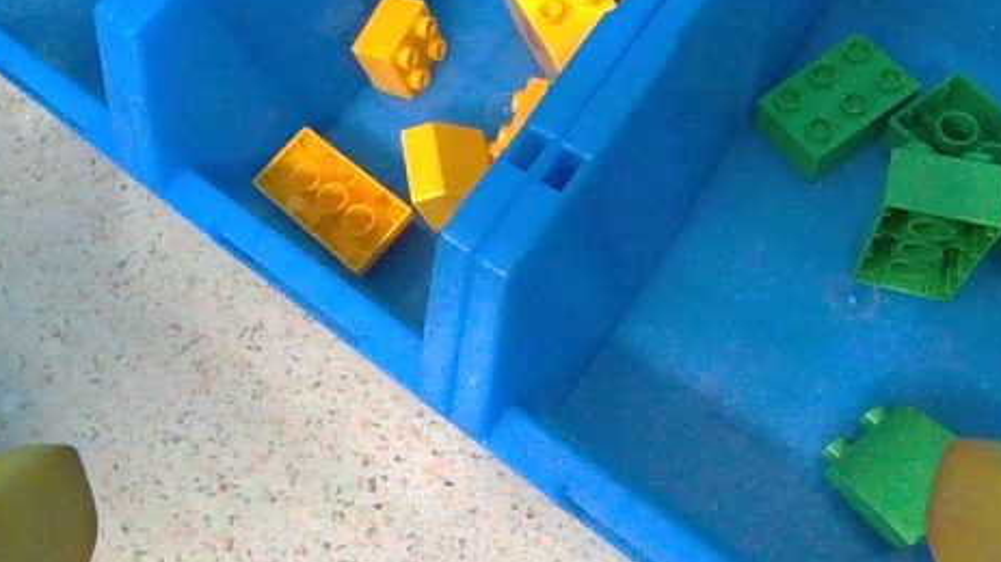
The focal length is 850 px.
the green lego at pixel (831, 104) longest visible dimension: 0.05 meters
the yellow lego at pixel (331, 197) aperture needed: 0.03 meters
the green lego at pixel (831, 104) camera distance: 0.30 meters
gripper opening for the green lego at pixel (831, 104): 0.03 meters
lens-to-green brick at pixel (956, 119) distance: 0.29 meters
